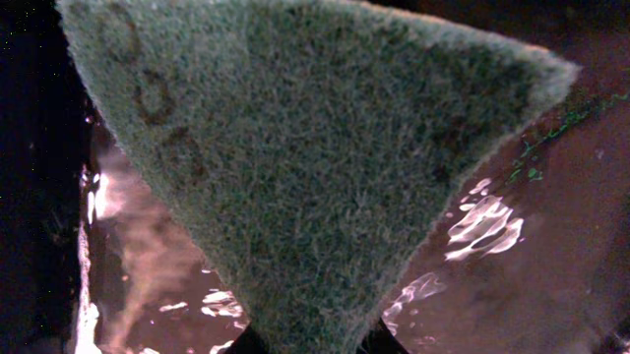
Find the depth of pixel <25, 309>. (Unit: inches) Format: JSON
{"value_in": 3.1}
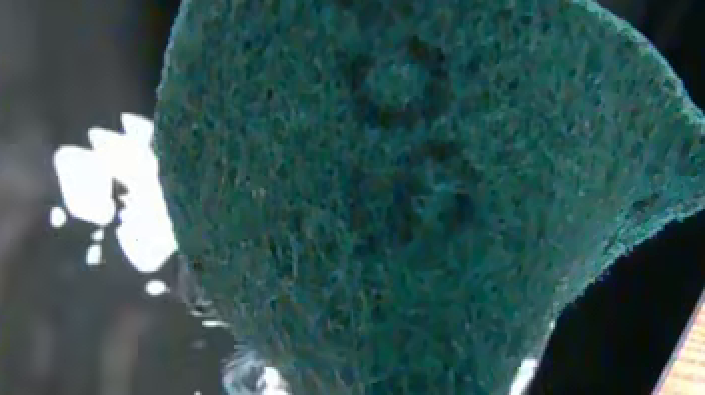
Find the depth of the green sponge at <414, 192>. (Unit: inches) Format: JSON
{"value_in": 2.6}
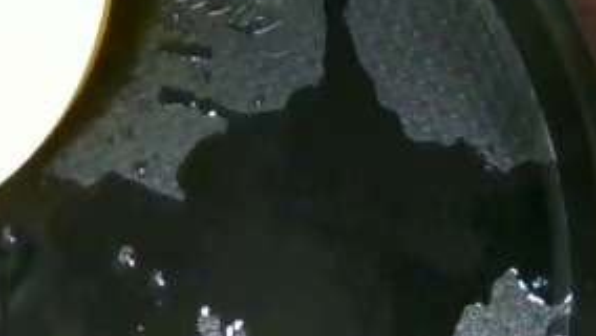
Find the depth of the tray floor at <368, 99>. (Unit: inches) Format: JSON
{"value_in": 8.2}
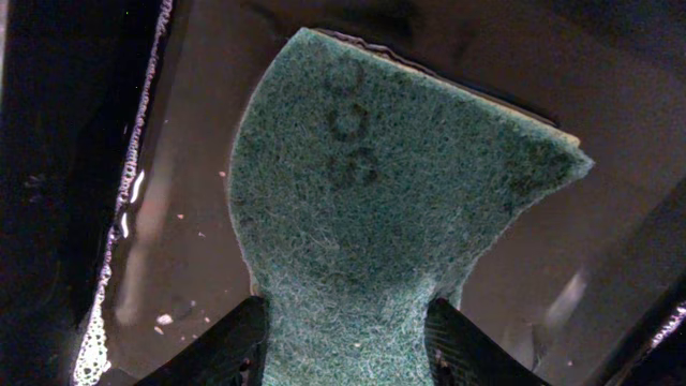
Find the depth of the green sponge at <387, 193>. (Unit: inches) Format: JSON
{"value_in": 3.1}
